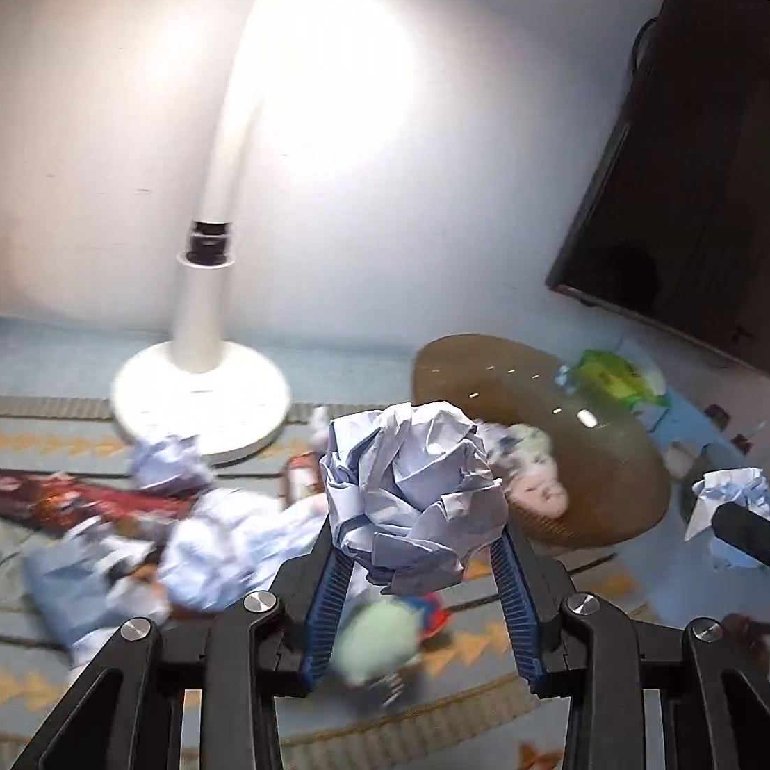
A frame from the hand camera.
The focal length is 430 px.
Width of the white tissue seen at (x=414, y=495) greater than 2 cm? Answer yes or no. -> yes
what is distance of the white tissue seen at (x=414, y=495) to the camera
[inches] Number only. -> 3.9
